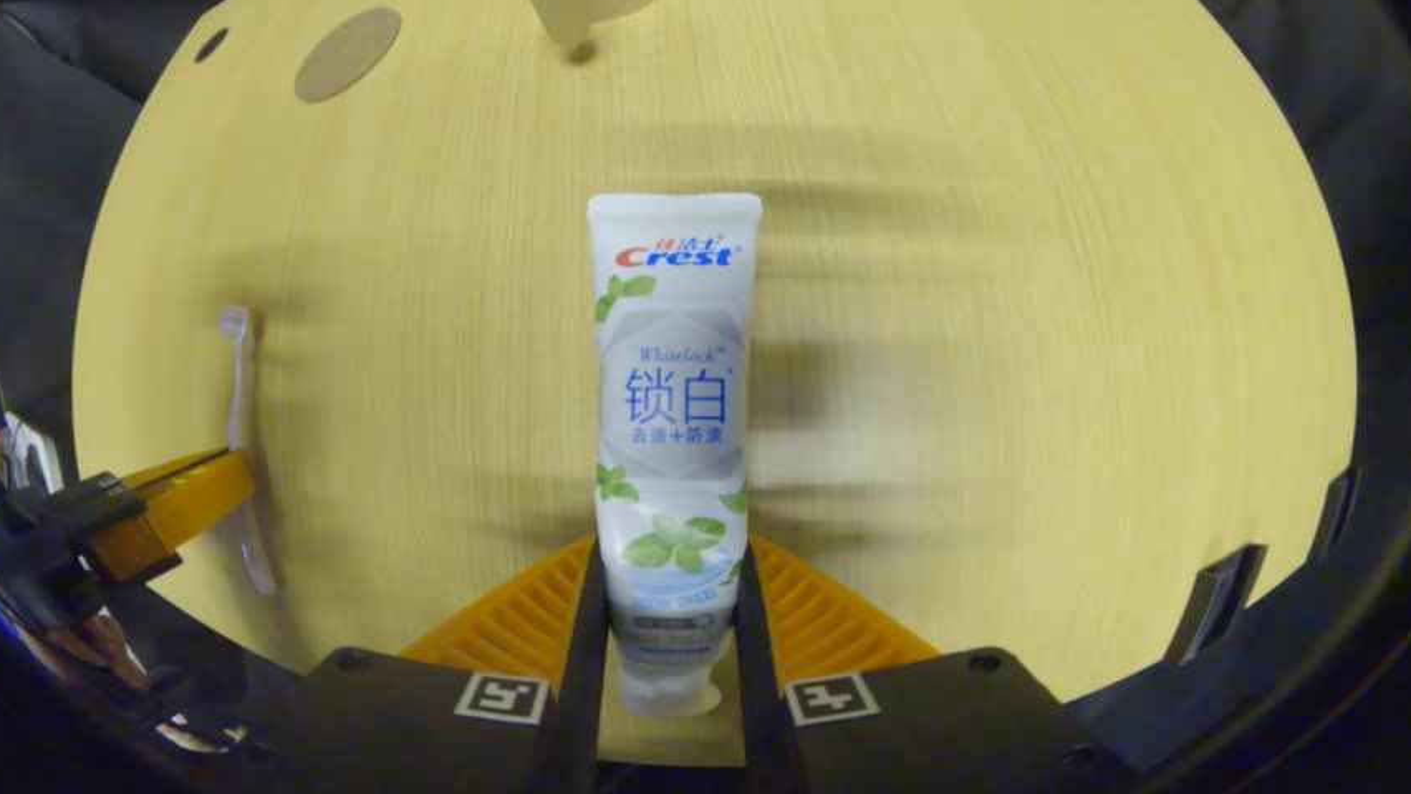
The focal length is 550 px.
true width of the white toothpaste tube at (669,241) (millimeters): 29
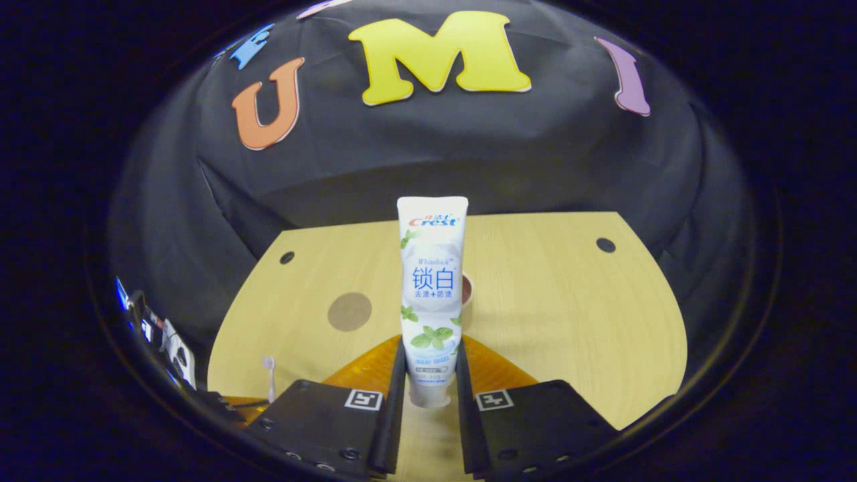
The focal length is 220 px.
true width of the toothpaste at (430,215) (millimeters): 31
